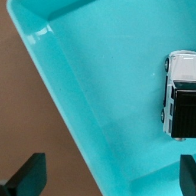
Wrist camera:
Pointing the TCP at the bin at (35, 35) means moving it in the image up.
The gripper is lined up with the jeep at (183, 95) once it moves 8.4 centimeters right and 1.7 centimeters up.
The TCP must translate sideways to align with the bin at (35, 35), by 10.3 centimeters left.
